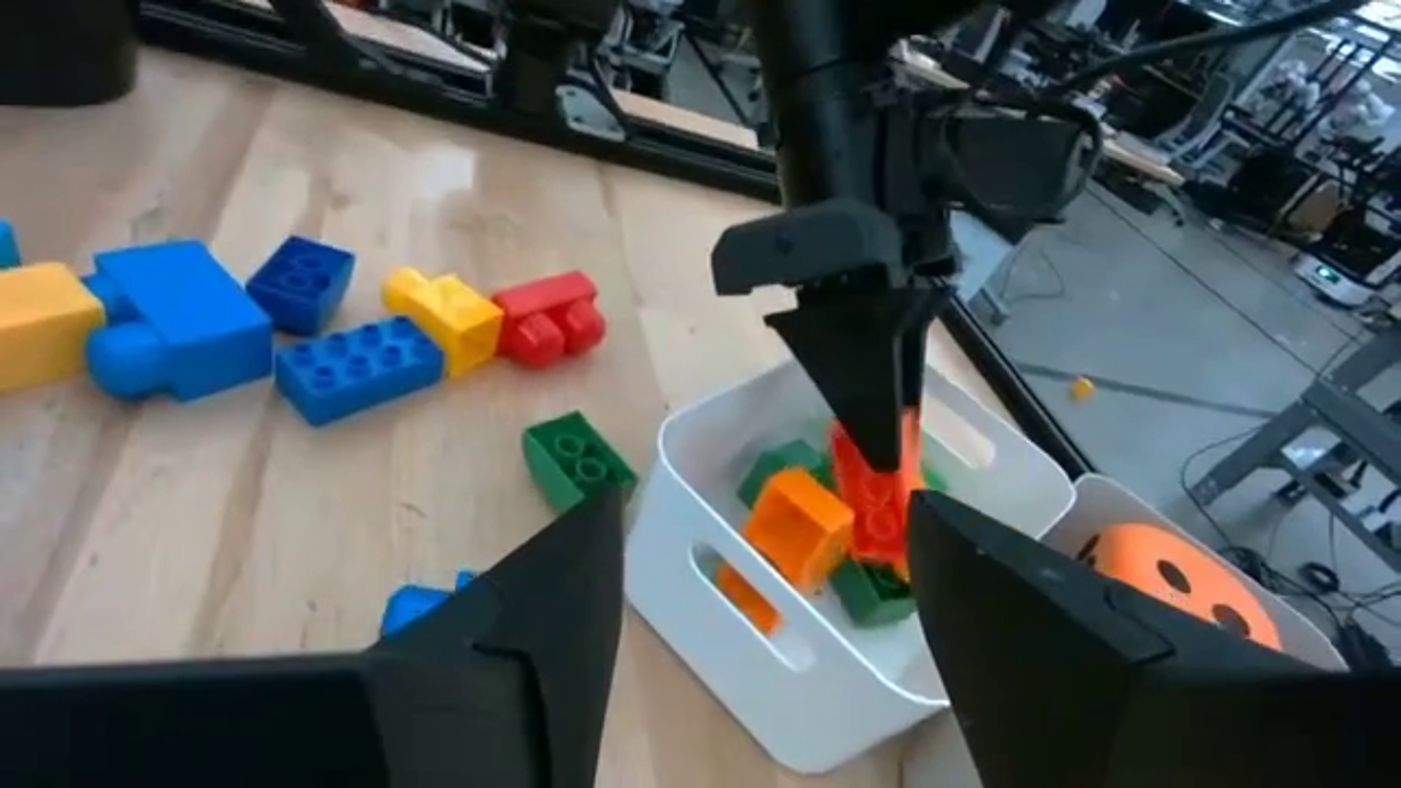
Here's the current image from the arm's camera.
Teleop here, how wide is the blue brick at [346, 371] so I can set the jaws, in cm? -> Roughly 3.5 centimetres.
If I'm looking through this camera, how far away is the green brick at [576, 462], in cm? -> It's roughly 32.1 centimetres from the lens.
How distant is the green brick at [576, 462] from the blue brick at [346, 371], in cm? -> Straight line: 10.7 centimetres.
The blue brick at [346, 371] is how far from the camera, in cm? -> Its depth is about 30.8 centimetres.
